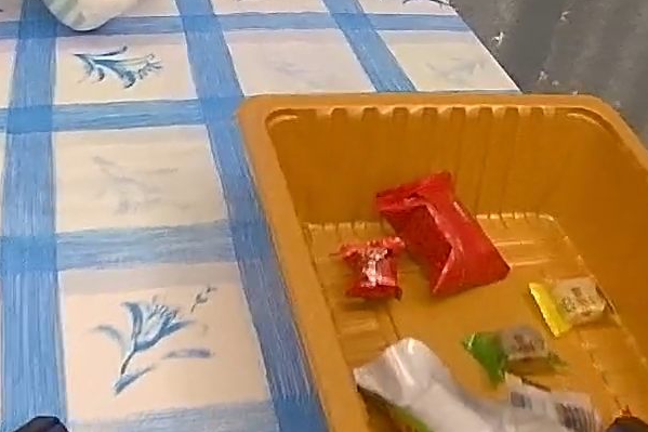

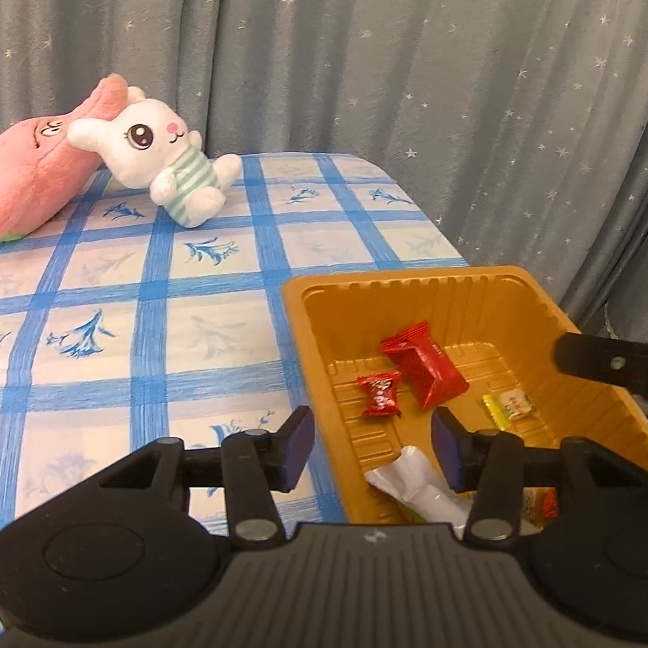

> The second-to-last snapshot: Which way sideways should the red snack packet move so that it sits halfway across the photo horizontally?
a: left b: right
a
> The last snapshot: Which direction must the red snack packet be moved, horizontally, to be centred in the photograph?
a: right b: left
b
